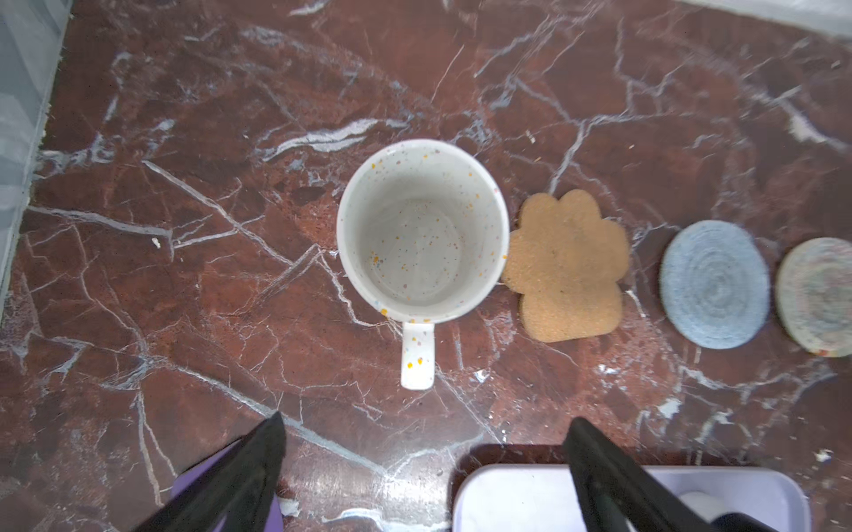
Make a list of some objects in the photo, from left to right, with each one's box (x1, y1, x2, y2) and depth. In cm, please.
white speckled mug: [337, 139, 509, 390]; 24.5 cm
white tray: [453, 465, 811, 532]; 24.4 cm
brown flower-shaped coaster: [503, 189, 628, 342]; 26.0 cm
blue round coaster: [659, 220, 770, 349]; 27.1 cm

